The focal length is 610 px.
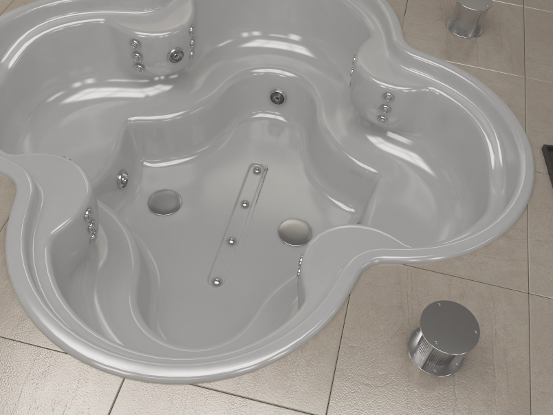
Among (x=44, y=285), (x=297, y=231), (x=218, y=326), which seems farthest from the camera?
(x=297, y=231)

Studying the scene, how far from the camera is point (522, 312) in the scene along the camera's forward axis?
1674 millimetres

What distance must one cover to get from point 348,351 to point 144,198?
4.59 ft

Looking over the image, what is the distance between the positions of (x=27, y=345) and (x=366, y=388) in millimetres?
855

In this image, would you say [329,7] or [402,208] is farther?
[329,7]

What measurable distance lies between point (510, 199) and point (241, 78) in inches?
55.8

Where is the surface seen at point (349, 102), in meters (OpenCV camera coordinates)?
(0.33, -0.47, 2.74)

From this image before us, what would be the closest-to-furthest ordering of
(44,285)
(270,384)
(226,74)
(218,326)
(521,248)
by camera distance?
(270,384), (44,285), (521,248), (218,326), (226,74)

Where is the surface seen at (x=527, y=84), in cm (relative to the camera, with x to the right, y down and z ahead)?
(96, -47, 231)

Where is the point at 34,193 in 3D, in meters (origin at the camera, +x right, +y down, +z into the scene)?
(-0.71, -0.04, 1.83)

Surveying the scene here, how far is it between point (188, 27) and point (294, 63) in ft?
2.00

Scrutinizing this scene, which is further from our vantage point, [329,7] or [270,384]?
[329,7]

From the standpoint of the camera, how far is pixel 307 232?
8.53ft

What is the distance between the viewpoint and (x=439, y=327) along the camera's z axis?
4.86 ft

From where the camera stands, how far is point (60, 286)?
182 centimetres

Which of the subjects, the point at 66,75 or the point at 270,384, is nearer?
the point at 270,384

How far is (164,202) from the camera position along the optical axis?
2.66 metres

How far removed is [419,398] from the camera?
4.92ft

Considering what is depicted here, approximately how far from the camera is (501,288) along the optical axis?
5.64ft

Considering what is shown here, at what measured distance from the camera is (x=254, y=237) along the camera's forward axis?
2575 mm

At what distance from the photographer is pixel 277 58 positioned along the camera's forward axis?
2.94 meters

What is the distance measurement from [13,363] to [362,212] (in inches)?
62.2

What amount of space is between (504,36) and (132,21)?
1.51 metres
